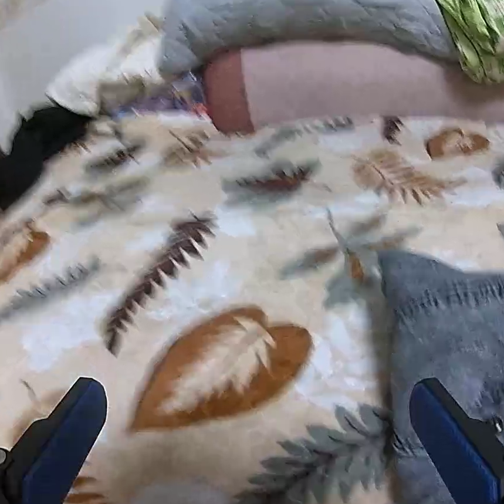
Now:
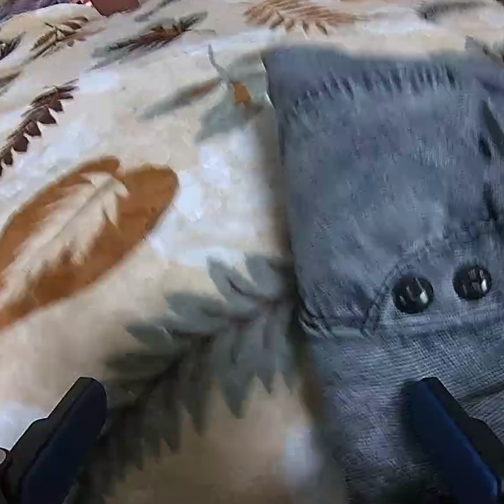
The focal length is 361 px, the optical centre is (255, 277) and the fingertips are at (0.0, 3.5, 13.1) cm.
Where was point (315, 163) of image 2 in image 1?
[413, 357]
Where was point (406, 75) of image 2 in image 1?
[472, 292]
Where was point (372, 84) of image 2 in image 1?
[451, 300]
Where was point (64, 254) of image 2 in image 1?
[228, 383]
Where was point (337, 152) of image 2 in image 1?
[426, 350]
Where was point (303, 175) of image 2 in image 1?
[404, 363]
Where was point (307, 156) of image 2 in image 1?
[408, 352]
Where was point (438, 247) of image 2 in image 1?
[475, 407]
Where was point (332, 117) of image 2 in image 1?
[426, 326]
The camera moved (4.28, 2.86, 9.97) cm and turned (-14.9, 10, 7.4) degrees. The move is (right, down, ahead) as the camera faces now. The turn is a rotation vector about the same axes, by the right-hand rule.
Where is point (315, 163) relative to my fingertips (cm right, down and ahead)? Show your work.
Same point in image 1: (413, 357)
Lens distortion: too large to triangulate
Estimated depth: about 14.0 cm
Right of the camera: about 2.4 cm
Down from the camera: about -4.6 cm
From the fingertips = (right, down, depth) - fingertips = (2.4, -4.6, 14.0) - (0.0, 3.5, 13.1) = (2.4, -8.1, 0.9) cm
Between the fingers? no
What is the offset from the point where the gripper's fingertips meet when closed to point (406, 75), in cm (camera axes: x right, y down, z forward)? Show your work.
Same point in image 1: (472, 292)
Lens distortion: too large to triangulate
Estimated depth: about 13.9 cm
Right of the camera: about 7.1 cm
Down from the camera: about -9.5 cm
From the fingertips = (right, down, depth) - fingertips = (7.1, -9.5, 13.9) - (0.0, 3.5, 13.1) = (7.1, -13.0, 0.8) cm
Between the fingers? no
